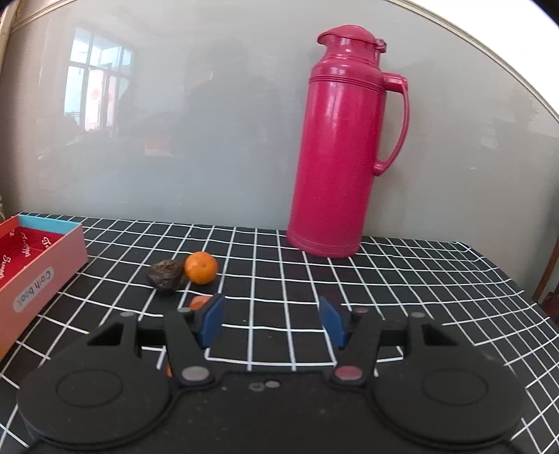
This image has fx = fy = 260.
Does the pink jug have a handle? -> Yes, on its right side.
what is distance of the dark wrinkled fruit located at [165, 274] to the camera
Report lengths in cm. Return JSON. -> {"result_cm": 27.2}
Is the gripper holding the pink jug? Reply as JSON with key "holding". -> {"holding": false}
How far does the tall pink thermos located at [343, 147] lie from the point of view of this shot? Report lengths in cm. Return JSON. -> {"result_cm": 35.1}
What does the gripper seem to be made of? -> Black plastic.
